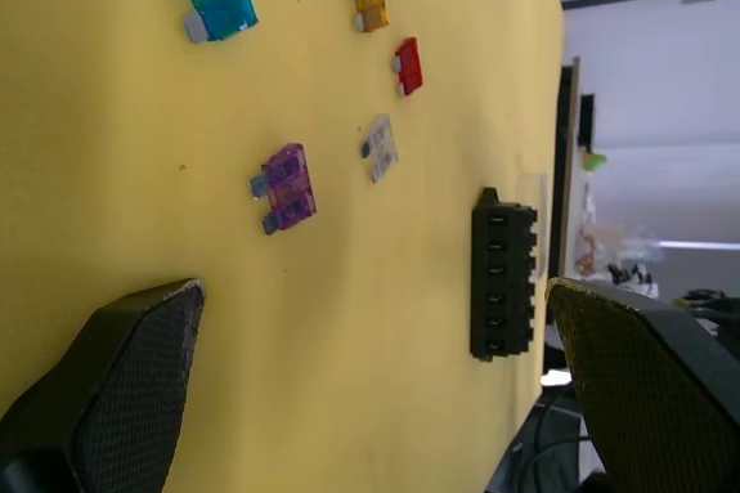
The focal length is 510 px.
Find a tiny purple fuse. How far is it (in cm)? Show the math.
Pixel: (283, 180)
Edges: (273, 156), (295, 223)
Span in the image = √((295 - 273)² + (223 - 156)²) = 71 px
Real span ≈ 1.7 cm
Depth = focal length × real span / span in the image = 510 × 1.7 / 71 = 12.2 cm
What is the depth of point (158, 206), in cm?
9.2
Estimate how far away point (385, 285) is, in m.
0.182
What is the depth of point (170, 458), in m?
0.080
